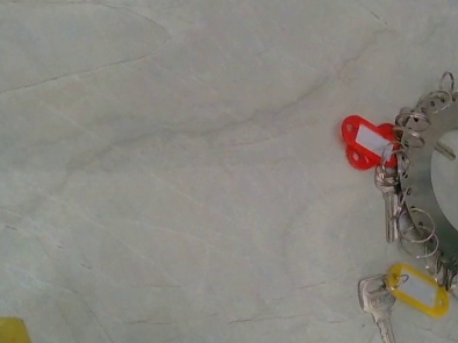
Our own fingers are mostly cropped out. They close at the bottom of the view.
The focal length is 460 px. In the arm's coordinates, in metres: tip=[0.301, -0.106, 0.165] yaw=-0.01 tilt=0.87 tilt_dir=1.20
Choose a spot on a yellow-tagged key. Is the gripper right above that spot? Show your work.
Yellow-tagged key: at (412, 292)
Going straight down, the gripper lands at: (138, 333)
Gap right in the picture ≈ 0.163 m
Gap up in the picture ≈ 0.024 m
Picture right, in the arm's axes = (cos(yaw), sin(yaw)) = (cos(-0.01), sin(-0.01)) = (1.000, -0.010)
Picture up, in the arm's axes = (-sin(yaw), cos(yaw)) = (0.010, 1.000)
Move = gap right × picture right + gap up × picture up = 0.163 × (1.000, -0.010) + 0.024 × (0.010, 1.000) = (0.163, 0.022) m
New position = tip + move = (0.301, -0.106) + (0.163, 0.022) = (0.464, -0.084) m
Distance to move = √(0.163² + 0.022²) = 0.164 m
Lined up (within 0.02 m)? 0.164 ≥ 0.02, so no
